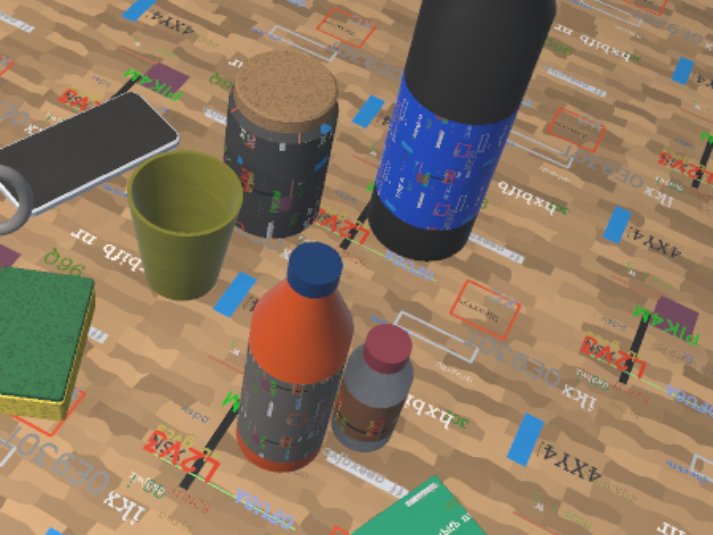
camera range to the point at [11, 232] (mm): 754
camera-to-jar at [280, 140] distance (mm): 730
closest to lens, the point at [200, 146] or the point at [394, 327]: point at [394, 327]
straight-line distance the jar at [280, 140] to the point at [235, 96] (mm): 46
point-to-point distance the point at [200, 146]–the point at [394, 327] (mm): 300
